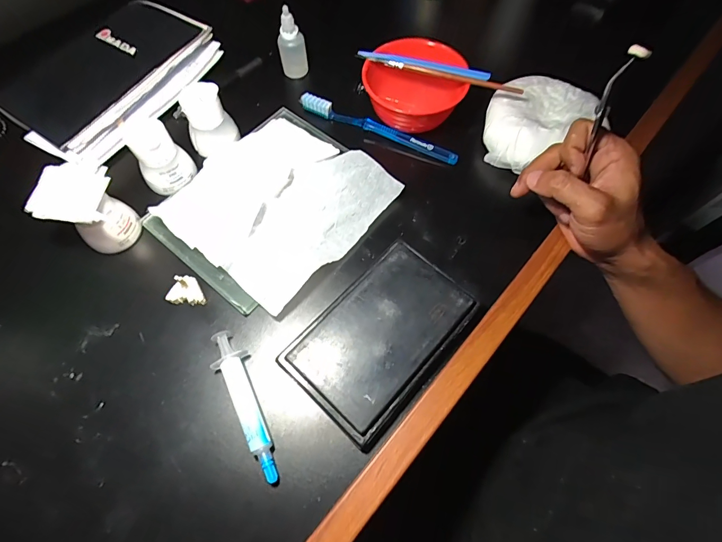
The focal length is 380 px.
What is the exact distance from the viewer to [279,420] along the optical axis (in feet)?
1.005

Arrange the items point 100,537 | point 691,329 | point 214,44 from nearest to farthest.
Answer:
1. point 100,537
2. point 691,329
3. point 214,44

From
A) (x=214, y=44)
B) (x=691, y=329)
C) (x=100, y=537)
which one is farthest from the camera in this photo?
(x=214, y=44)

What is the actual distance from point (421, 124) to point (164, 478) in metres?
0.386

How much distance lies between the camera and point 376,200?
0.386 metres

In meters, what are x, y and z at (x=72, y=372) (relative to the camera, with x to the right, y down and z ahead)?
(-0.240, 0.084, 0.318)

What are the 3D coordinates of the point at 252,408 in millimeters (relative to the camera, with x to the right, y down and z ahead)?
(-85, 106, 296)

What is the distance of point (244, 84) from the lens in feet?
1.507

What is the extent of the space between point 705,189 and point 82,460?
1181 millimetres

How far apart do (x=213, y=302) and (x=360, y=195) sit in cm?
17.1

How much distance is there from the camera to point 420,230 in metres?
0.379

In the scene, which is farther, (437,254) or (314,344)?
(437,254)

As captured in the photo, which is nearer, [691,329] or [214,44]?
[691,329]

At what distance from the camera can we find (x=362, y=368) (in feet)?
0.987

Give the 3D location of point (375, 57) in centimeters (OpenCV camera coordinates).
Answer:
(1.5, -22.5, 40.2)

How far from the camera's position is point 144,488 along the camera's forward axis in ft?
0.930

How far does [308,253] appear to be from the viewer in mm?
358

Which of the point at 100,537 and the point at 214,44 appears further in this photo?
the point at 214,44

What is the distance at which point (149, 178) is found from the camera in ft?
1.252

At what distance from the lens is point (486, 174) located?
41.7 cm

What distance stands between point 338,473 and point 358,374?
0.243 feet

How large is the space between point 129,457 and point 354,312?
0.667 feet

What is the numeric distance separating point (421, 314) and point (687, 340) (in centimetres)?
24.7
